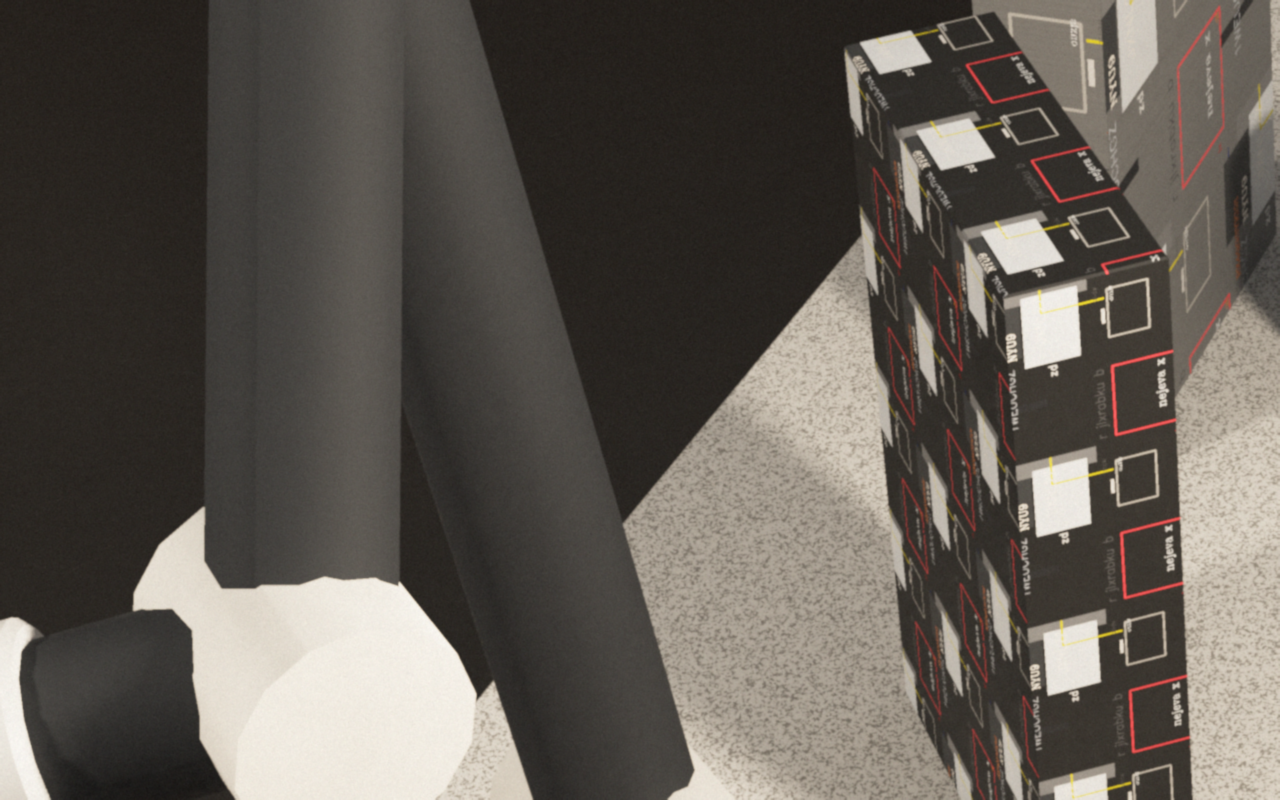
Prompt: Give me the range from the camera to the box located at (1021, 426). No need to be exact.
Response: 1.3 metres

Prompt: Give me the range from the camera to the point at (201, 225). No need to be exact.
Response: 3.2 metres

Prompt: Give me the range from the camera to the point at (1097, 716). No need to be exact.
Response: 1.4 metres

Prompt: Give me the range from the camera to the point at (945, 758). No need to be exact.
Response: 1.6 metres

